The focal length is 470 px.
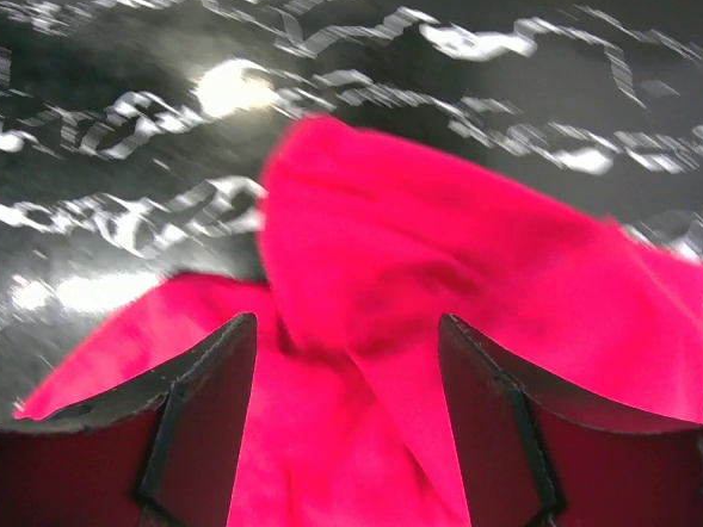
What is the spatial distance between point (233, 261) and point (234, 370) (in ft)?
0.38

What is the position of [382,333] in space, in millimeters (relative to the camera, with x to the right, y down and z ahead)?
(14, 31, 207)

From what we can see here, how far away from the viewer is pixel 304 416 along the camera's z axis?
0.21m

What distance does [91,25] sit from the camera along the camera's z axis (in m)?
0.21

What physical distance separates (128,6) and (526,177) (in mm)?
209

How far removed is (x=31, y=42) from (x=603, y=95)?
279mm

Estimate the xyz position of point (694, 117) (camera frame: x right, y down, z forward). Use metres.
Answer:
(0.187, -0.080, 0.253)

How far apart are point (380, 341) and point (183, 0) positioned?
0.590 feet

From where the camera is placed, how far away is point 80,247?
8.65 inches

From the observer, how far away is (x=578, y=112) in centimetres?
24.4

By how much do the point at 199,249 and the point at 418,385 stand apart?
0.12 m

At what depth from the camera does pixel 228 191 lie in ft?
0.74

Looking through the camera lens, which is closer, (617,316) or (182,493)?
(182,493)

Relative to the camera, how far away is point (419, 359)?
204 mm

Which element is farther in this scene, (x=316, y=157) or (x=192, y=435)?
(x=316, y=157)

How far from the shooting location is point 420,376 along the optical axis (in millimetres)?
205

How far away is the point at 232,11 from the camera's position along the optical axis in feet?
0.71

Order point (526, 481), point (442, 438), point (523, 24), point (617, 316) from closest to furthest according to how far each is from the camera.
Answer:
point (526, 481), point (617, 316), point (442, 438), point (523, 24)

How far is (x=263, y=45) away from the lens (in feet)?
0.72

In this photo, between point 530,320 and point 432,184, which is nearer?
point 530,320

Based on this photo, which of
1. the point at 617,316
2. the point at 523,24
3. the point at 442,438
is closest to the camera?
the point at 617,316

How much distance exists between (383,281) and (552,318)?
0.07 metres

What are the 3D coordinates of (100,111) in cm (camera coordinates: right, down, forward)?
(-11.6, -7.0, 21.4)
